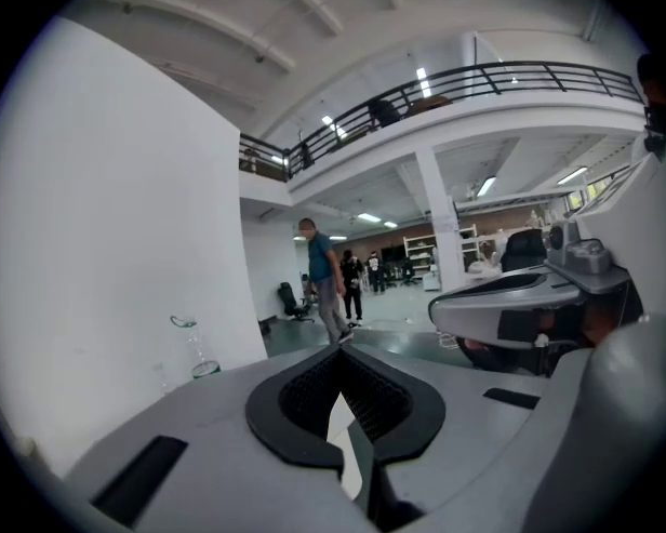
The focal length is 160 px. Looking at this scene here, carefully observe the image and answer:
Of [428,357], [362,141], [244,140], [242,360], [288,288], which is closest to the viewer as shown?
[242,360]

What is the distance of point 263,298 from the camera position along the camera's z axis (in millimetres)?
3653

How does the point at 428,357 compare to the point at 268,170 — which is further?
the point at 268,170

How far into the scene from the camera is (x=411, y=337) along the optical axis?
2.003 m

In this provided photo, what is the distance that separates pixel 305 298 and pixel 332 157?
3433mm

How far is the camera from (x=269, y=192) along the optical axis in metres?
2.693

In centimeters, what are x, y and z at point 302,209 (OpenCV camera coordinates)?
(-69.6, -129.3, 353.1)

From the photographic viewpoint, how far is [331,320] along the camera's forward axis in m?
2.092

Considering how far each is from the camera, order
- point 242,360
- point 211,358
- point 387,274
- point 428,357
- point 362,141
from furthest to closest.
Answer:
point 387,274 → point 362,141 → point 428,357 → point 242,360 → point 211,358

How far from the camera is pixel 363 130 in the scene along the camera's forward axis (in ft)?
7.616

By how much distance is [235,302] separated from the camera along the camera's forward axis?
650 mm

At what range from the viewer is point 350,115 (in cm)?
238.4

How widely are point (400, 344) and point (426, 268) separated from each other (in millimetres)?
4585

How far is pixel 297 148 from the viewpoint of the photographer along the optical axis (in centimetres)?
309.7

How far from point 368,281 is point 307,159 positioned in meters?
4.316

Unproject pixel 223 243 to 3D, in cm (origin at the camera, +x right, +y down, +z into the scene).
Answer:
(-48.0, -9.8, 63.6)

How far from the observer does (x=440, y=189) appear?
5.373 feet

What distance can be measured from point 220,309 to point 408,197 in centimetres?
454.9

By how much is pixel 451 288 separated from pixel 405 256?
13.702 feet

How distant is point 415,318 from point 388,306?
3.527 feet

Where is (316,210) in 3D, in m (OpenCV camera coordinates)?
(-0.396, -1.323, 3.706)

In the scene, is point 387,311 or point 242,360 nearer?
point 242,360

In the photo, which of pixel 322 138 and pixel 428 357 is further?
pixel 322 138
